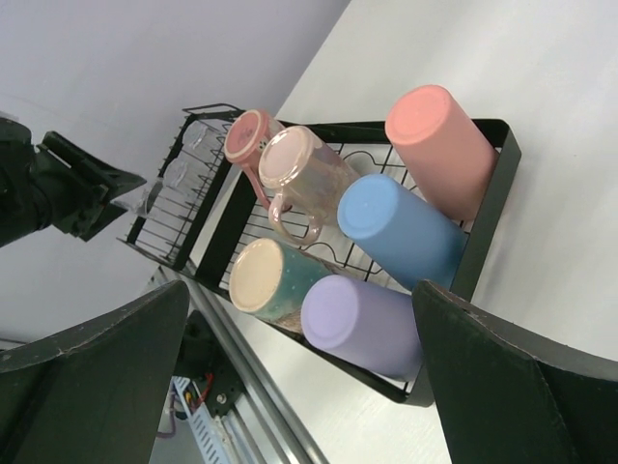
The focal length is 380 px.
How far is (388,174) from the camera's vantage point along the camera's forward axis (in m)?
0.49

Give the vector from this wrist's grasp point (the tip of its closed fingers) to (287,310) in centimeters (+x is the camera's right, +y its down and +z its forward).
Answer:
(-1.6, 5.0, 20.5)

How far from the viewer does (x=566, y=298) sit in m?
0.33

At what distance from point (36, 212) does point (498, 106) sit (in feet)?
1.71

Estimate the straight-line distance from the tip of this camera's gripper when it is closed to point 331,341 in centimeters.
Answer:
15.4

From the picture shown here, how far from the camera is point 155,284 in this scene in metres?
0.81

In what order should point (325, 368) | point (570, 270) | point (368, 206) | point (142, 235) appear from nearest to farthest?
point (368, 206) → point (570, 270) → point (325, 368) → point (142, 235)

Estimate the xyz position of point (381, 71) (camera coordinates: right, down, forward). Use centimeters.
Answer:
(11.7, -26.3, 60.4)

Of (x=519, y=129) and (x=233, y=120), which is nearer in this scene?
(x=519, y=129)

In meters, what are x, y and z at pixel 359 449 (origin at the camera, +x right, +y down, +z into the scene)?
(0.055, 0.230, 0.403)

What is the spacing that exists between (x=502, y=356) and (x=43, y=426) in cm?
9.2

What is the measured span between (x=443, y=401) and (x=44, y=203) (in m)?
0.42

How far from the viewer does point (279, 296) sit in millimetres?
340

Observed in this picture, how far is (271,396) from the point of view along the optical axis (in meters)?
0.51

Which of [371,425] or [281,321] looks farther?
[371,425]

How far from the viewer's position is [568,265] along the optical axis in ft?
1.12

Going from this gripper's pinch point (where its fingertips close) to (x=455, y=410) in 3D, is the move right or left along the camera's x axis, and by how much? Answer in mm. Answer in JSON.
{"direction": "right", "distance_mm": 46}

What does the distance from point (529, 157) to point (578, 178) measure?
0.178 feet

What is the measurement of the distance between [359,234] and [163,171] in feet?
1.72

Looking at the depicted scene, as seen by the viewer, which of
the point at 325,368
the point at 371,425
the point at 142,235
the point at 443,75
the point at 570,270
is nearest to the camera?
the point at 570,270

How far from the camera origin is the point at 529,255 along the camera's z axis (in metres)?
0.36

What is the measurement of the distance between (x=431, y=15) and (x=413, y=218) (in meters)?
0.43

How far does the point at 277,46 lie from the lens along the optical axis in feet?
2.51

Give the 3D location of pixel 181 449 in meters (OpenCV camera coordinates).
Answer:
(-0.197, 0.329, 0.576)

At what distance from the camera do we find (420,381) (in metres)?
0.32

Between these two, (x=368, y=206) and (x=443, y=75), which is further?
(x=443, y=75)

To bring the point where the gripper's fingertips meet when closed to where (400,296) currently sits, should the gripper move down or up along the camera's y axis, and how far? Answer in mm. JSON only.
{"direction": "down", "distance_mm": 34}
